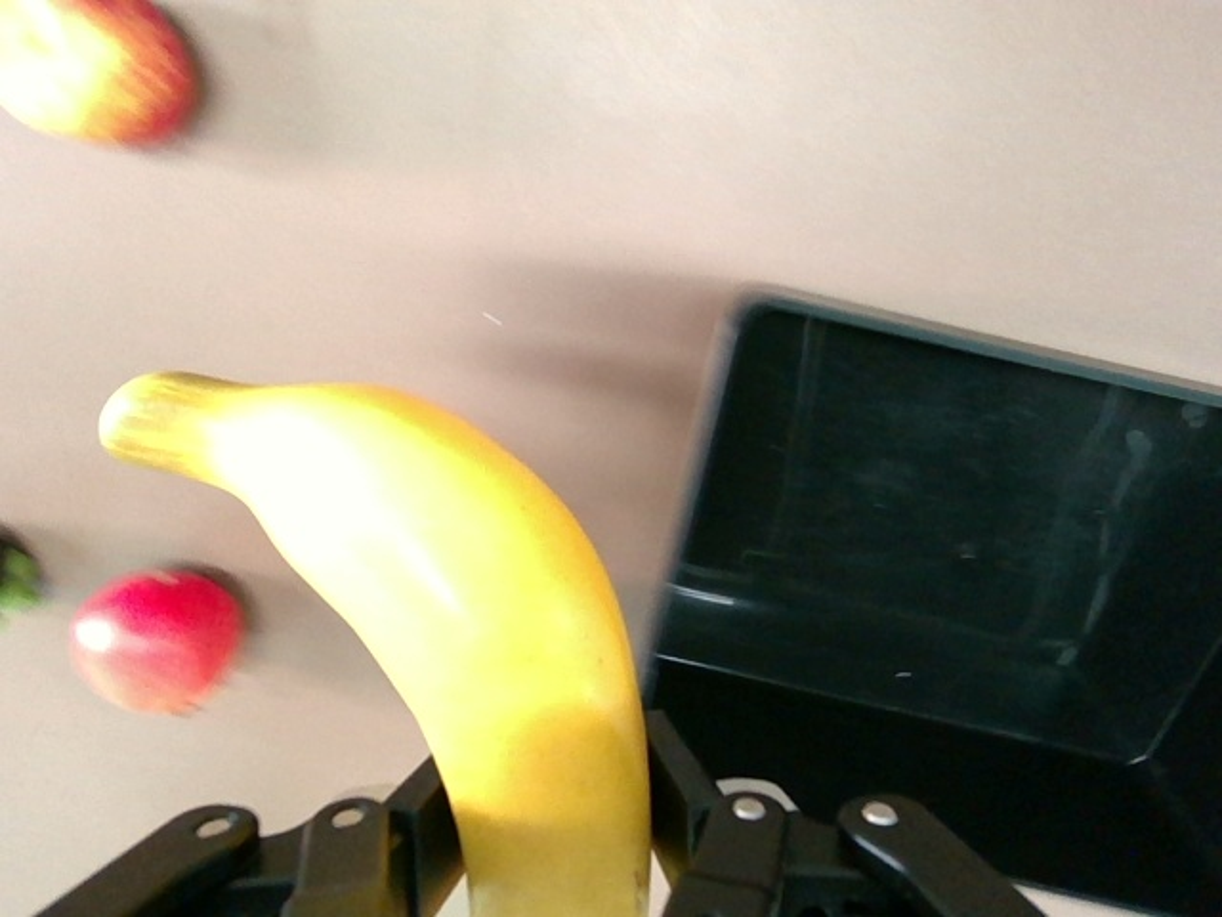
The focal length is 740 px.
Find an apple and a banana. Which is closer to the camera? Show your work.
Apple: pixel (159, 631), depth: about 39.9 cm
Banana: pixel (447, 554), depth: about 11.0 cm
Comparison: 11.0 < 39.9
Answer: banana
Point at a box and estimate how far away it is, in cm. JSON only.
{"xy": [944, 597], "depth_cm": 40.3}
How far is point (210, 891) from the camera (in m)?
0.104
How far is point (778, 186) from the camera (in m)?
0.334
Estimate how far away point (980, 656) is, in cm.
41.6
